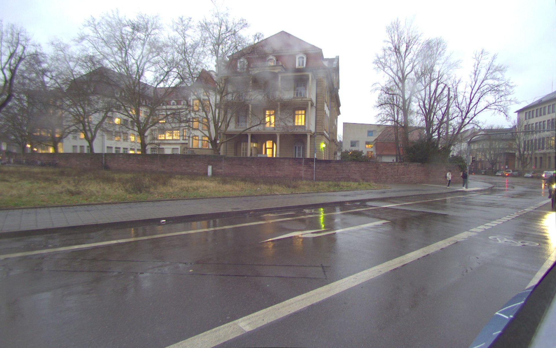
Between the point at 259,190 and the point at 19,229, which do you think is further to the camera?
the point at 259,190

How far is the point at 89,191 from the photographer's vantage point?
36.1 feet

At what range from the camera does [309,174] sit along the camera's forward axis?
30682 millimetres

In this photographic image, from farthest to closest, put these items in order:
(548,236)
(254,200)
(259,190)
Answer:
(259,190) → (254,200) → (548,236)

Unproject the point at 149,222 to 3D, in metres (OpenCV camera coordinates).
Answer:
(-3.47, 1.40, 8.00)

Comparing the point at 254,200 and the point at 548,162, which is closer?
the point at 254,200

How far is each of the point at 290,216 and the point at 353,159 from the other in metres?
22.5

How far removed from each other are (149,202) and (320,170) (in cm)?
2219

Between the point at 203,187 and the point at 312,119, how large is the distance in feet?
102

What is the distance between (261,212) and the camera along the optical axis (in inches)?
402

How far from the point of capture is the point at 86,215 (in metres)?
8.00

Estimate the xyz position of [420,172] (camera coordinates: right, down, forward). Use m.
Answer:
(16.45, 0.15, 32.42)

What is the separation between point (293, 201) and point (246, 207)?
2975mm

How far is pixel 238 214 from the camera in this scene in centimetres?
986

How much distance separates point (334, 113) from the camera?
177 ft

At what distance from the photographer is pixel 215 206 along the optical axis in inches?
404

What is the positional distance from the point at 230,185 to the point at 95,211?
8107mm

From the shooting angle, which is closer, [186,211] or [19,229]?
[19,229]

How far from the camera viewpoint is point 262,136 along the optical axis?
45.0 m

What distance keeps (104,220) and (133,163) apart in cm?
3298

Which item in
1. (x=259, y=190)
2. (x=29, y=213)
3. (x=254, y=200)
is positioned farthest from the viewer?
(x=259, y=190)

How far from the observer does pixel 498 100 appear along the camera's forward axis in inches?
1218

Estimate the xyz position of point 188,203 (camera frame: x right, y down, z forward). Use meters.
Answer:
(-3.23, 1.17, 10.78)
